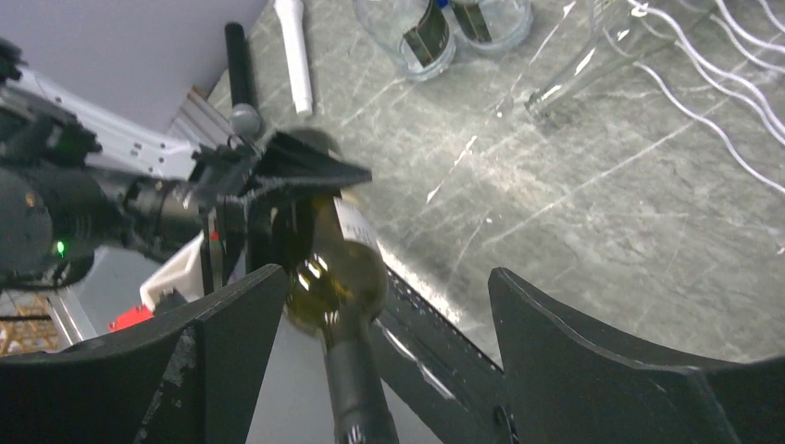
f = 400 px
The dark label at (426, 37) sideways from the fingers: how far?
Right 3.7 centimeters.
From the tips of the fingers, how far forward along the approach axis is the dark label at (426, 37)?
41.8 centimeters.
